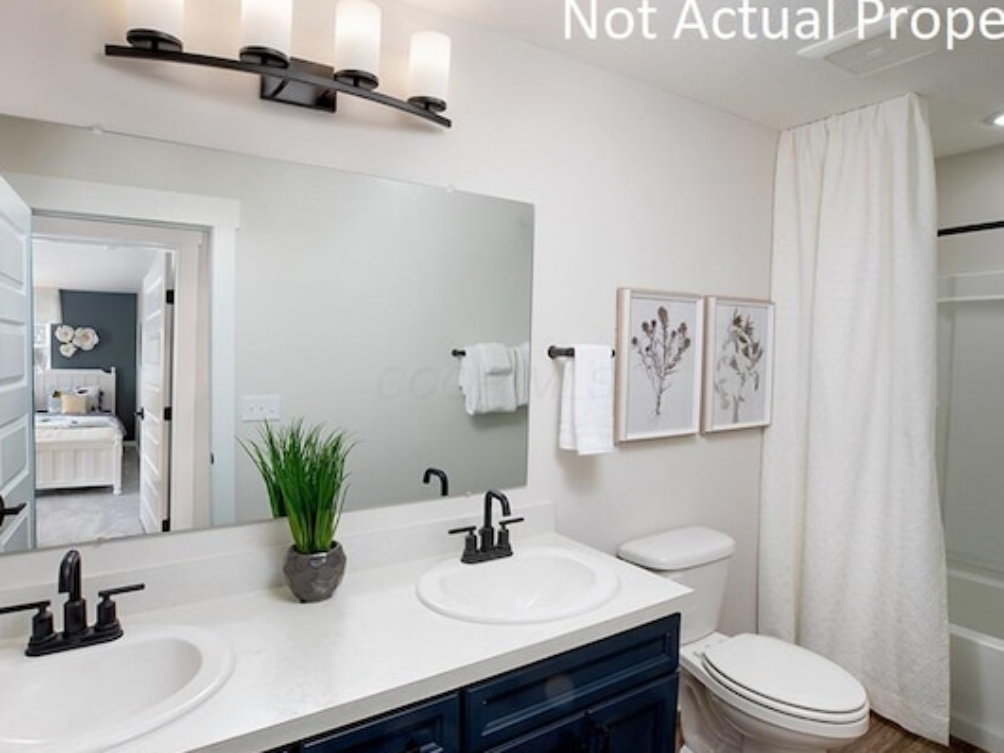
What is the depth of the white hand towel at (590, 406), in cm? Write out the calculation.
Edges: (588, 344), (588, 455)
Actual span ≈ 35.2 cm
Span in the image = 455 - 344 = 111 px
Focal length ≈ 610 px
Distance from the camera = focal length · actual span / span in the image = 610 · 35.2 / 111 = 193.4 cm
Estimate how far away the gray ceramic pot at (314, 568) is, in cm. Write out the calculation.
Edges: (282, 572), (345, 572)
Actual span ≈ 14.2 cm
Span in the image = 345 - 282 = 63 px
Distance from the camera = focal length · actual span / span in the image = 610 · 14.2 / 63 = 137.5 cm
